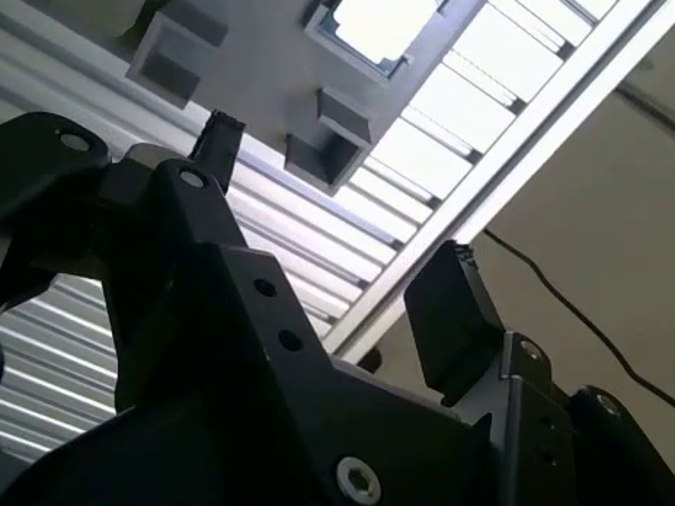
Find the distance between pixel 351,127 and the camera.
305 mm

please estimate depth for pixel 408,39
295 mm

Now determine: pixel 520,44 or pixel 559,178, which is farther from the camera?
pixel 559,178

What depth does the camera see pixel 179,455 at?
66 mm

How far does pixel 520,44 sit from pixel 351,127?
109 mm

